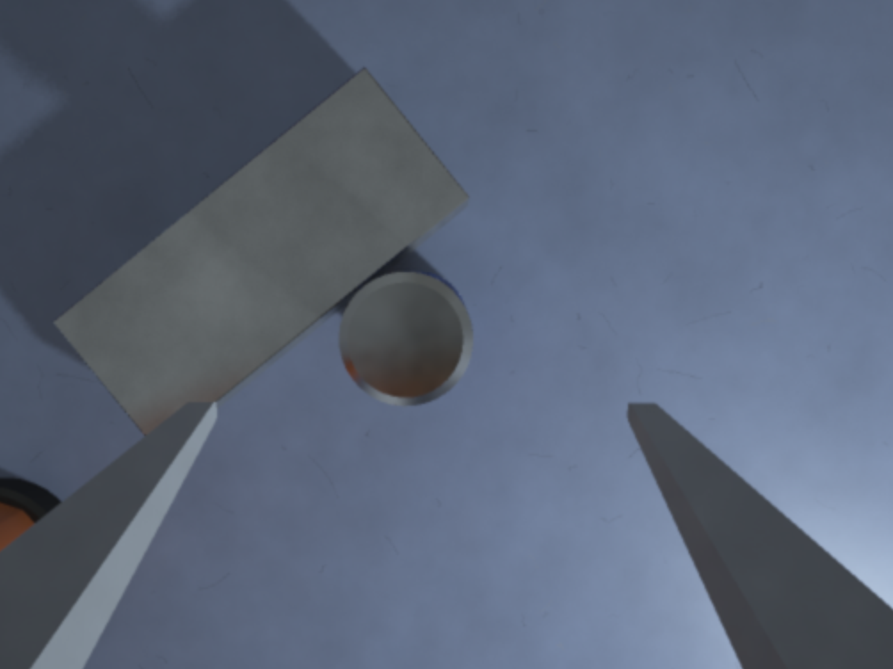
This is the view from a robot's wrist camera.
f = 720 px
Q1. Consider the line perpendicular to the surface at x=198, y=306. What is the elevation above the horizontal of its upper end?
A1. 90 deg.

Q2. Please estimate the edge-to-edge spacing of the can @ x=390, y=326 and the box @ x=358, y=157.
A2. 0.6 cm.

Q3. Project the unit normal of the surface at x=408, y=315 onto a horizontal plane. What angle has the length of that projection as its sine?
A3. 0 deg.

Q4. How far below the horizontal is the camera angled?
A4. 85 deg.

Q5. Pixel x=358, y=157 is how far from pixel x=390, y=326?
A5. 11.3 cm.

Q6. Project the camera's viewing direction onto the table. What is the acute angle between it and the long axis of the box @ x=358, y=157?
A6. 47 deg.

